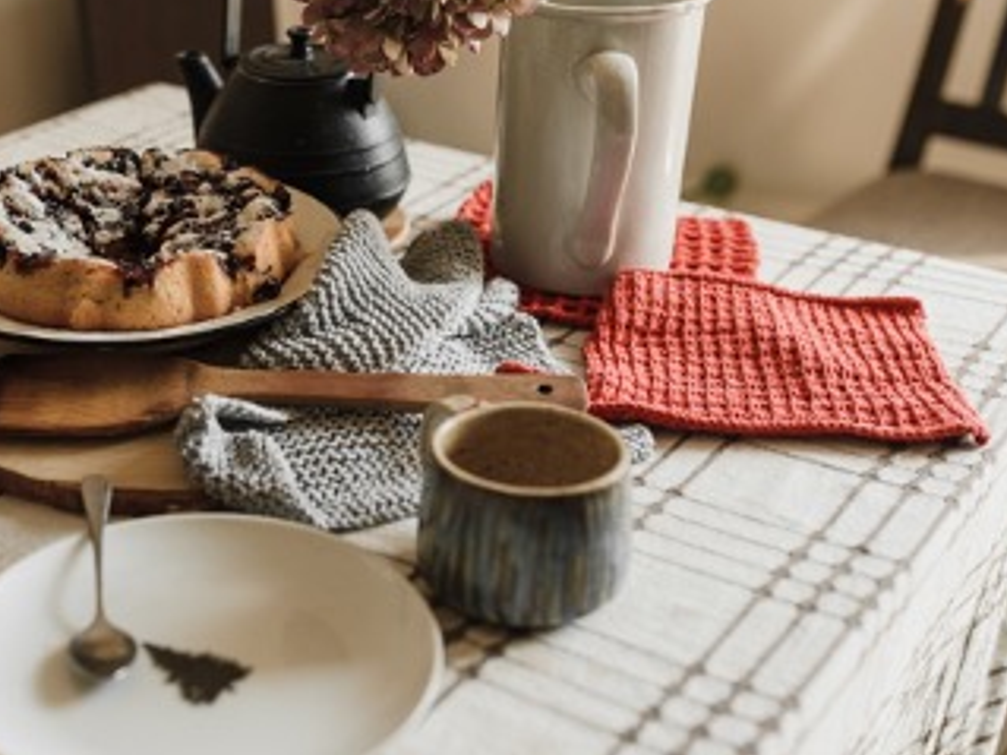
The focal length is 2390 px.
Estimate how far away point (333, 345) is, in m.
1.218
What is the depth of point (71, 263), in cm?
119.7
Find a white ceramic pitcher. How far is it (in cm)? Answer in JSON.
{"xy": [595, 124], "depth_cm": 128.9}
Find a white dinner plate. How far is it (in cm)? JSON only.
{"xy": [213, 623], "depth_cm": 105.3}
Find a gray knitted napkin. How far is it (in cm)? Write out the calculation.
Position in the image: (358, 339)
Opposite edges: (225, 503), (481, 257)
Apparent span = √((481 - 225)² + (503 - 257)²) = 355 px
Real span ≈ 18.1 cm
Distance = focal length · real span / apparent span = 2390 · 18.1 / 355 = 121.9 cm
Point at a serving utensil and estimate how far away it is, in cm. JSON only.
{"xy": [187, 380], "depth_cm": 119.4}
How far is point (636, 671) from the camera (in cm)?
103.0
